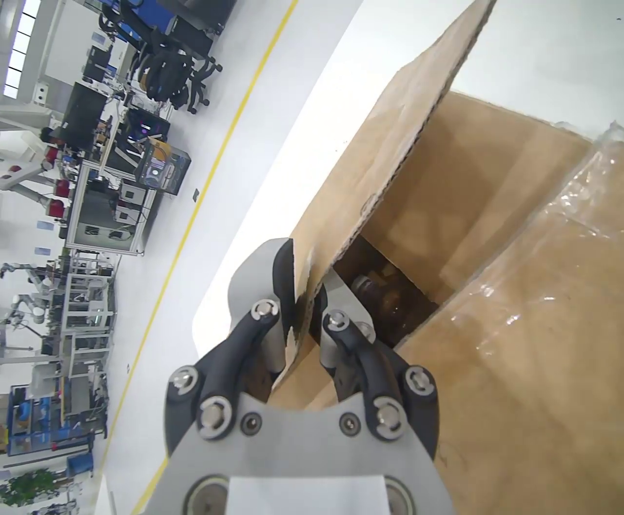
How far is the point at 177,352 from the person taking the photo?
2.097m

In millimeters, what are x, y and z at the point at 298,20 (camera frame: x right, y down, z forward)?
(-39, -1793, 1634)

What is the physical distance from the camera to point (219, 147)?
7.066ft

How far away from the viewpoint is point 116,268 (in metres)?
4.409

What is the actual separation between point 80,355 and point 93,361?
33.5cm

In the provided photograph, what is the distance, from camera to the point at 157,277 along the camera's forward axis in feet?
8.974

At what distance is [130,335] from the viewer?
10.454 ft

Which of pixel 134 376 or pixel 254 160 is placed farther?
pixel 134 376

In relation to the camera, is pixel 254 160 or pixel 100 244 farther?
pixel 100 244

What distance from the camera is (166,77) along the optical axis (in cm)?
236.4

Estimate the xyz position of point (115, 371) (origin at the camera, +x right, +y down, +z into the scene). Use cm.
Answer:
(-300.6, 178.9, 353.6)

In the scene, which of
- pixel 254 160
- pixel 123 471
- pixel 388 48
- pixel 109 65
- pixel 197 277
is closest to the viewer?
pixel 388 48

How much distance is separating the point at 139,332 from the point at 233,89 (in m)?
3.067

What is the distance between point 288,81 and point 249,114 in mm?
435

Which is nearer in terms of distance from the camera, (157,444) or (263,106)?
(263,106)

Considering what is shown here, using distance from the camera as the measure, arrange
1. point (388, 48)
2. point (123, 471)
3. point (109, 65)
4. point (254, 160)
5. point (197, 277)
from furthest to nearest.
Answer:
point (109, 65) → point (123, 471) → point (197, 277) → point (254, 160) → point (388, 48)

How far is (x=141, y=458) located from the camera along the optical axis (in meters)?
2.412

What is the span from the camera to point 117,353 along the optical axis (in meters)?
3.579

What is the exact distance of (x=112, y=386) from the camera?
139.78 inches

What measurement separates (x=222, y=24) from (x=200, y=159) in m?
1.836

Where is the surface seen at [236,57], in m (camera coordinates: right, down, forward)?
(-0.674, -2.043, 2.247)

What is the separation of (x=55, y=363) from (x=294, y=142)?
5845mm

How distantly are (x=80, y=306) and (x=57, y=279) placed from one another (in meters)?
0.906
